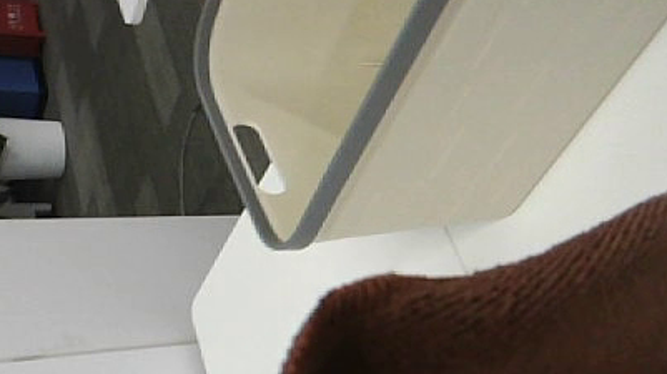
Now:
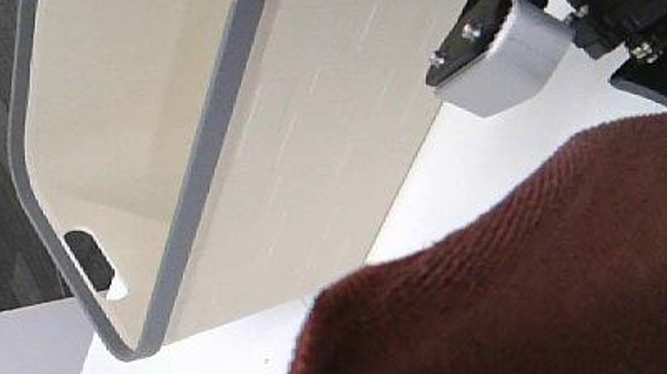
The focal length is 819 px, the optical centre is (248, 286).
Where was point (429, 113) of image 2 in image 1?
[635, 53]
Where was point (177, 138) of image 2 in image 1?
[355, 54]
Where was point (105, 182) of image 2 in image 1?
[278, 85]
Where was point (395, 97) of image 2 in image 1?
[605, 27]
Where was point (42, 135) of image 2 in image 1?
[229, 28]
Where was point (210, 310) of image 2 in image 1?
[368, 214]
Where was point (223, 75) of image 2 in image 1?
out of view
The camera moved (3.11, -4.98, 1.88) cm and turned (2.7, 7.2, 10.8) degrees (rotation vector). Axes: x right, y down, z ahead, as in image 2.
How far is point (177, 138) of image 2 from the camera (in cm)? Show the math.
Same point in image 1: (355, 54)
Lens distortion: small
Corrected for the turn = (355, 54) rotated by (-2.7, -7.2, -10.8) degrees = (211, 90)
Shift in y = 90 - 138 = -48 px
Pixels from centre = 90 - 286 = -196 px
Depth = (focal length * move down - pixels from centre * move ahead) / shift = (819 * (-4.98) - (-196) * 1.88) / (-48) = (-4078.62 - (-368.48)) / (-48) = -3710.14 / (-48) = 77.3 cm
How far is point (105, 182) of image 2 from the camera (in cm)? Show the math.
Same point in image 1: (278, 85)
Lens distortion: small
Corrected for the turn = (278, 85) rotated by (-2.7, -7.2, -10.8) degrees = (141, 132)
Shift in y = 132 - 182 = -50 px
Pixels from centre = 132 - 286 = -154 px
Depth = (focal length * move down - pixels from centre * move ahead) / shift = (819 * (-4.98) - (-154) * 1.88) / (-50) = (-4078.62 - (-289.52)) / (-50) = -3789.1 / (-50) = 75.8 cm
